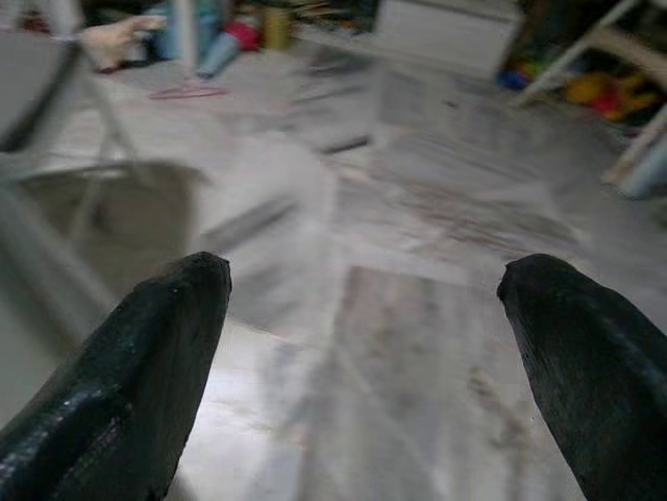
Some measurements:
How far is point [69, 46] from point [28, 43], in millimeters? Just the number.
65

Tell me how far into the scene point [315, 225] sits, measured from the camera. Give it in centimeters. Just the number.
111.5

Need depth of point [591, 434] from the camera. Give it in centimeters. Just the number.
7.2

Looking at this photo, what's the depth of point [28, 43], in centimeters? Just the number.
78.6

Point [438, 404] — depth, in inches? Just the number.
33.8

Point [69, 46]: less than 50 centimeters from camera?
No

